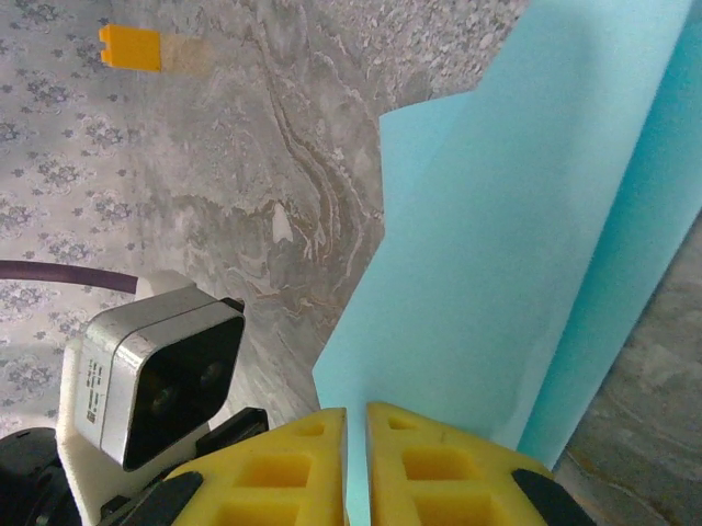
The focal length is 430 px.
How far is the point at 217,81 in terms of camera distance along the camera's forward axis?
9.55 inches

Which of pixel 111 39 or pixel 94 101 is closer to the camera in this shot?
pixel 111 39

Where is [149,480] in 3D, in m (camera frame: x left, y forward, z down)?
(0.073, 0.153, 0.078)

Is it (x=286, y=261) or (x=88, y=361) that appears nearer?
(x=88, y=361)

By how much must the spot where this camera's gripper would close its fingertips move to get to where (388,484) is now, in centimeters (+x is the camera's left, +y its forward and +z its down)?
(-0.4, -3.2, -0.4)

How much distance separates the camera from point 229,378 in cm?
14.7

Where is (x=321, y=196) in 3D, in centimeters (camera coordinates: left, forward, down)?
(1.1, 15.6, -2.4)

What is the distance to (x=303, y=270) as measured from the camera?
0.577 ft

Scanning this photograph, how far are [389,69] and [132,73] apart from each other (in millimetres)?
536

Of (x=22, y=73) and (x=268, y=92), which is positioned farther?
(x=22, y=73)

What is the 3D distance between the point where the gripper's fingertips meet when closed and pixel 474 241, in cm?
4.8

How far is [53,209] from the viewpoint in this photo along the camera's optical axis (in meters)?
0.61

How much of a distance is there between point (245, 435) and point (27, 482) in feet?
0.28

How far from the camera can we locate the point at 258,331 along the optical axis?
0.23 meters

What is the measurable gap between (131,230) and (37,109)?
0.21m

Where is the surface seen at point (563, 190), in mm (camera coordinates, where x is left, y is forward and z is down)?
(-39, 79, -14)

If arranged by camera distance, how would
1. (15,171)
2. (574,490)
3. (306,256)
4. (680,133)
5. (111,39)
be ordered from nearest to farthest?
(680,133), (574,490), (306,256), (111,39), (15,171)

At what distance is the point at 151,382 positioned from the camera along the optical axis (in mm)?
113

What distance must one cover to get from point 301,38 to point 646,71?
0.402 feet

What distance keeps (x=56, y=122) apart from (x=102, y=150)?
6.7cm

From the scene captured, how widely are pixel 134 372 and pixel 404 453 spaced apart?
0.07 meters

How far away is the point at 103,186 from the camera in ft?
2.12

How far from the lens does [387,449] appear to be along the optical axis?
7.0 centimetres

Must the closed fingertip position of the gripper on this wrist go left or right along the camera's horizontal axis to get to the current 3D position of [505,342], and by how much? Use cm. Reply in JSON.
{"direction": "right", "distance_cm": 3.1}

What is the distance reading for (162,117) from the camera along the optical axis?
39.2cm

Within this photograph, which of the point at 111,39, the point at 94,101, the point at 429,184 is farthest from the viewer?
the point at 94,101

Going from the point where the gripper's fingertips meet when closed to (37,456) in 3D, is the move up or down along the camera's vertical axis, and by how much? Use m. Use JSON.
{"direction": "down", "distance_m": 0.048}
